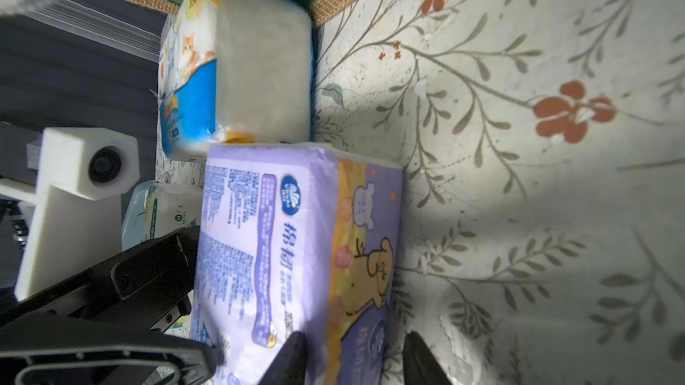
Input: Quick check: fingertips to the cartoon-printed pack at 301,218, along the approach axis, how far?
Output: 1.7 cm
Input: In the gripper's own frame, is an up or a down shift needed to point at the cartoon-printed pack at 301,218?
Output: up
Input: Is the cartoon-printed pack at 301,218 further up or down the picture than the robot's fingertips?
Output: up
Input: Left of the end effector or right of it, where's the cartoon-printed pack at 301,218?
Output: left
